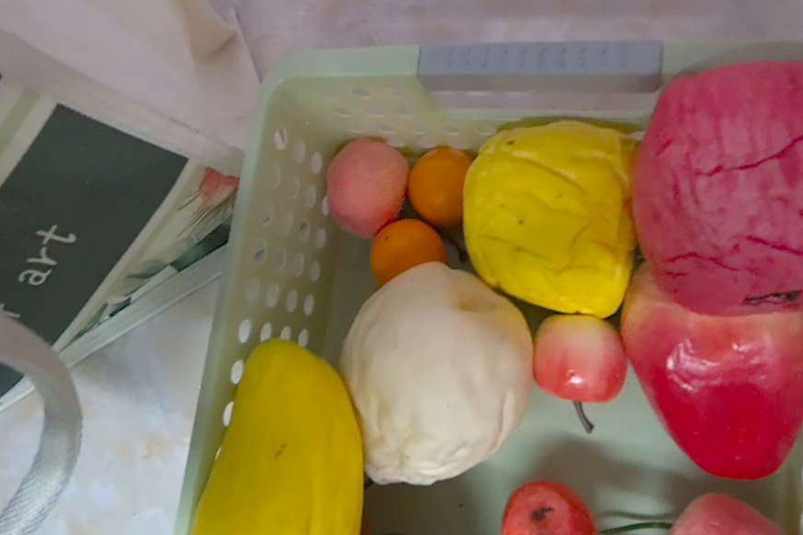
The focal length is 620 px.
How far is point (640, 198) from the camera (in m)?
0.189
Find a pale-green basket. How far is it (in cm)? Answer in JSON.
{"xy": [280, 285], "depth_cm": 26.2}
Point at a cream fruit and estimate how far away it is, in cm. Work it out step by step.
Location: (431, 369)
Endpoints: (350, 393), (532, 346)
Size in pixels = √((532 − 350)² + (393 − 346)²) = 188 px
Real size ≈ 6.8 cm
Distance from the camera = focal length × real size / size in pixels = 620 × 6.8 / 188 = 22.4 cm
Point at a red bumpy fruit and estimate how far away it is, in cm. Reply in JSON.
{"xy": [762, 188], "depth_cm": 15.5}
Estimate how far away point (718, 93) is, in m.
0.167
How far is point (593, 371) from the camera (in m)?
0.226
